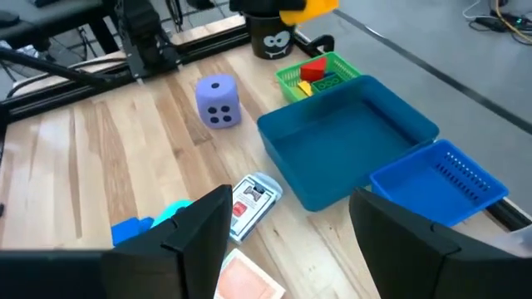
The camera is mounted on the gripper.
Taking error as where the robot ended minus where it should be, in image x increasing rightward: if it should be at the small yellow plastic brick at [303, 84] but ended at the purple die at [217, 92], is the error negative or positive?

negative

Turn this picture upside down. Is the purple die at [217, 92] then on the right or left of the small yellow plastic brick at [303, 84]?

right

